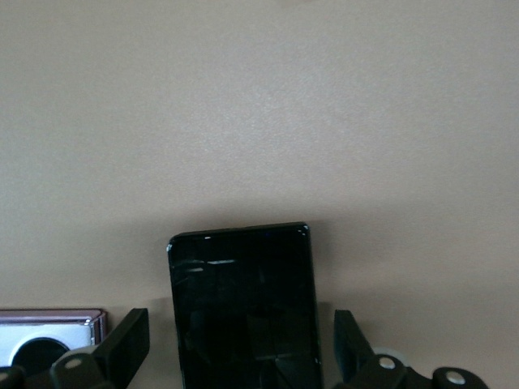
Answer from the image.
Q: In your own frame, how far and which ways do you need to move to touch the long black phone at (244, 304)?
A: Right 0.003 meters, up 0.017 meters, back 0.023 meters.
Q: Shift needed to aim at the lilac phone at (45, 335), excluding any forward motion?
A: Left 0.096 meters, down 0.004 meters.
